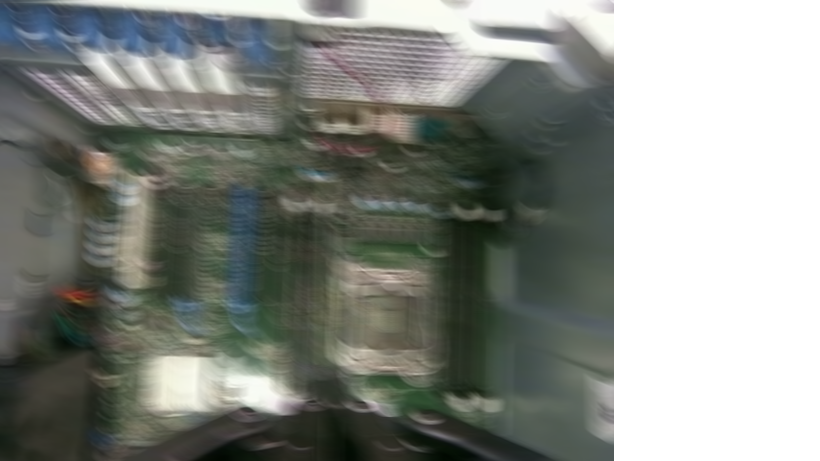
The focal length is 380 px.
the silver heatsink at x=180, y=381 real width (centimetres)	5
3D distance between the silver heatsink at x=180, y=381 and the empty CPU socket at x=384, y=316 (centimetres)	16
